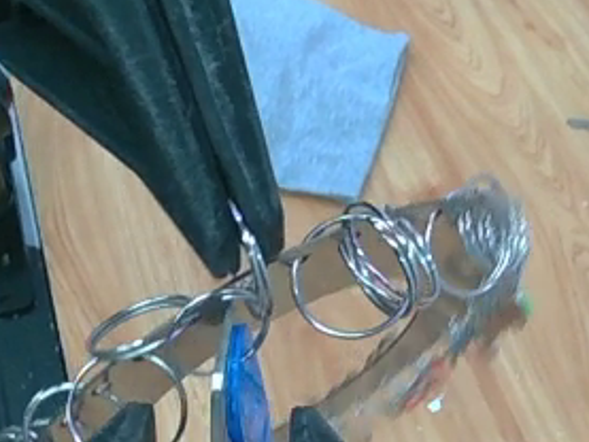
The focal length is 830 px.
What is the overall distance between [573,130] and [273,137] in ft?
0.790

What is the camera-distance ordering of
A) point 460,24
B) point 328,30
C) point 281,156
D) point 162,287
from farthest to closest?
point 460,24 → point 328,30 → point 281,156 → point 162,287

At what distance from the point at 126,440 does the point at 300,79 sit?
0.560m

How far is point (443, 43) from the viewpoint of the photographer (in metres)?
0.728

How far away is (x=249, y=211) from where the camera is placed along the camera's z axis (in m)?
0.135

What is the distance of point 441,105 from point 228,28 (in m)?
0.573

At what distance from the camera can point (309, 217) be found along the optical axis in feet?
2.013

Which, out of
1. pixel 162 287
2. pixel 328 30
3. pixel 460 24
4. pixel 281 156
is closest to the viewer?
pixel 162 287

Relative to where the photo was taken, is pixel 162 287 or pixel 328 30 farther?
pixel 328 30

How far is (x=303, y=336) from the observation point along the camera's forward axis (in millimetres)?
558

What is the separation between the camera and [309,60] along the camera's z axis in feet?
2.202

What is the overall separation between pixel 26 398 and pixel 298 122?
286 mm

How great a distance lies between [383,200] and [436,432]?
185 millimetres

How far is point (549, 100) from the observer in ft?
2.281

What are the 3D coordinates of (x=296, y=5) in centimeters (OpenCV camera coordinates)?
(0.1, -17.6, 70.7)

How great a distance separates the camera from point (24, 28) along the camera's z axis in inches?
6.74

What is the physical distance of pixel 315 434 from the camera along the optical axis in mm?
124

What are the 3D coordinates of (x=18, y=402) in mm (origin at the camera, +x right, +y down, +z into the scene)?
(-179, 117, 518)

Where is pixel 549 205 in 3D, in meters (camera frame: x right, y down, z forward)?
(0.190, -0.011, 0.633)

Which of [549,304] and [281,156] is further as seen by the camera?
[281,156]

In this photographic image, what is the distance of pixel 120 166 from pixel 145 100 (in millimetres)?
517

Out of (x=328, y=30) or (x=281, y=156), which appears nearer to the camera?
(x=281, y=156)

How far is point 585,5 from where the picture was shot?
0.764 m
